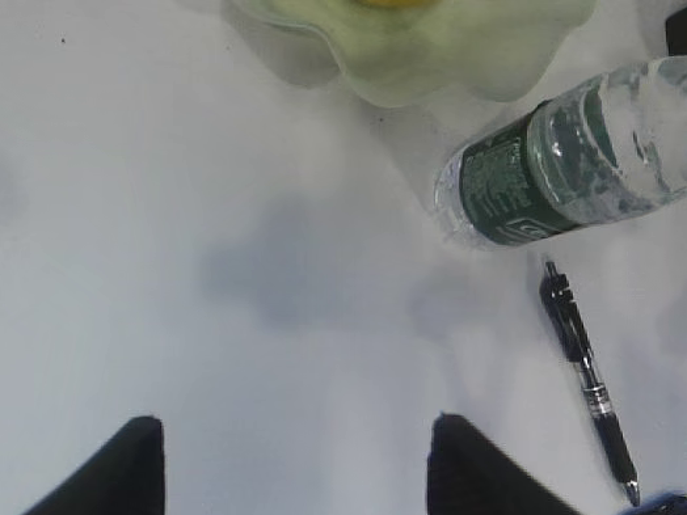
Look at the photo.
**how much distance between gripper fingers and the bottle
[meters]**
The fingertips are 0.198 metres from the bottle.

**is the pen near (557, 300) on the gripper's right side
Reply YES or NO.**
YES

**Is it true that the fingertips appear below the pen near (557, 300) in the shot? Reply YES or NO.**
YES.

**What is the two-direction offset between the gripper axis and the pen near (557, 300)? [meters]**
Move 0.149 metres to the right and 0.062 metres down.

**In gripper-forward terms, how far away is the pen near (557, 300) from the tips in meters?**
0.239 metres from the fingertips.

